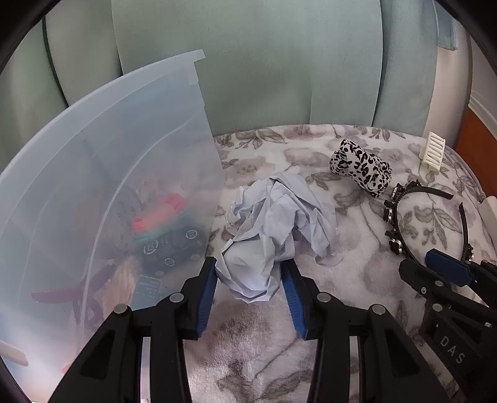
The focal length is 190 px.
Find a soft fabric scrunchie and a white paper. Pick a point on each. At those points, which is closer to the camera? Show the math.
Soft fabric scrunchie: at (366, 168), depth ~ 15.2 cm
White paper: at (264, 216), depth ~ 9.9 cm
Depths: 9.9 < 15.2
Closer to the camera: white paper
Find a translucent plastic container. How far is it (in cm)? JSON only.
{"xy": [132, 148], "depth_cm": 7.9}
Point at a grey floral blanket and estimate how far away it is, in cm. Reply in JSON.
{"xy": [249, 356], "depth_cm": 11.5}
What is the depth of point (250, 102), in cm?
25.4
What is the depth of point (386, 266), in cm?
12.9
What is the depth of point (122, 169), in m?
0.075
